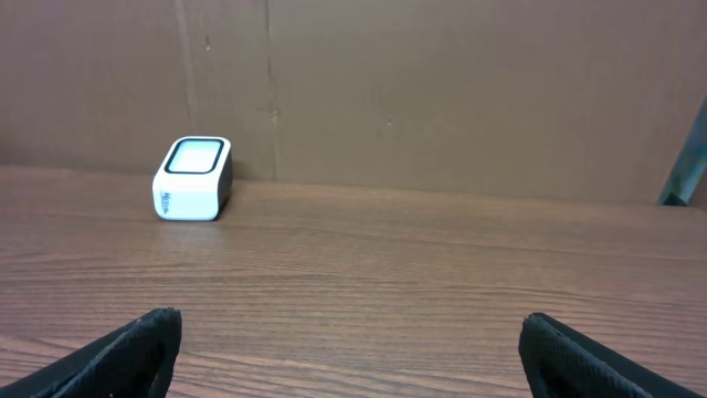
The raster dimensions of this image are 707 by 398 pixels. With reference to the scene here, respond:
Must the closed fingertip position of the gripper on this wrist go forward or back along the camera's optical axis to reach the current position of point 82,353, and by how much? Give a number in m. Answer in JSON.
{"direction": "back", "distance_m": 0.027}

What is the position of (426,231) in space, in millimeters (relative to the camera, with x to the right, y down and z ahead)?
(108, 48, 504)

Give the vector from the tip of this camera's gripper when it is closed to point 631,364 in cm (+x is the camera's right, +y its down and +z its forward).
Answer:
(5.1, -0.5, -3.0)

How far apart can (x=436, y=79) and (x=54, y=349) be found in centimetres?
55.5

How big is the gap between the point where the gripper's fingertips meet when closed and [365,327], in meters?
0.260

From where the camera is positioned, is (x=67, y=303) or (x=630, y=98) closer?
(x=67, y=303)

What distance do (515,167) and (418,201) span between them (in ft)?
0.577

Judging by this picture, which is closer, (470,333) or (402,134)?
(470,333)

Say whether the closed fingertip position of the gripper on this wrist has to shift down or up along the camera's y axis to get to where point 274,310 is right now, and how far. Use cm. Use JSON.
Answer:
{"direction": "down", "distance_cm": 7.7}

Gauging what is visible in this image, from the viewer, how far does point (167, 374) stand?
0.091 m

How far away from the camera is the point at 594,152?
577 mm

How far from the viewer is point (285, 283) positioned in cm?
39.2

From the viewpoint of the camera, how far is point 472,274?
418 mm

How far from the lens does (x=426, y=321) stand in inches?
13.76

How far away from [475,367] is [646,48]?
1.702 ft

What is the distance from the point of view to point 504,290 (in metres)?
0.395

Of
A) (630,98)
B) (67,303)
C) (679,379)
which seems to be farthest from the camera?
(630,98)

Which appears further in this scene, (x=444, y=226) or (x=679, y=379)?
(x=444, y=226)

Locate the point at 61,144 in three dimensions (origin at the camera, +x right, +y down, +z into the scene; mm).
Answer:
(-544, -100, 668)

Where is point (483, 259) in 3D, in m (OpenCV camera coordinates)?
(0.166, 0.077, 0.447)

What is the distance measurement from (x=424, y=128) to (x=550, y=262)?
271 millimetres

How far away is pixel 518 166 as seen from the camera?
0.598 m

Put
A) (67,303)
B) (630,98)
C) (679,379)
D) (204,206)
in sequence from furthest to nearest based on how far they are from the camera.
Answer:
(630,98) > (204,206) > (67,303) > (679,379)

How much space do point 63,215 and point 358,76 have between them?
47.9cm

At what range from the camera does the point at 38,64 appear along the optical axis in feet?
1.984

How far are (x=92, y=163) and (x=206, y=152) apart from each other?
31.3 centimetres

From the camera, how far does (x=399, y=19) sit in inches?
20.44
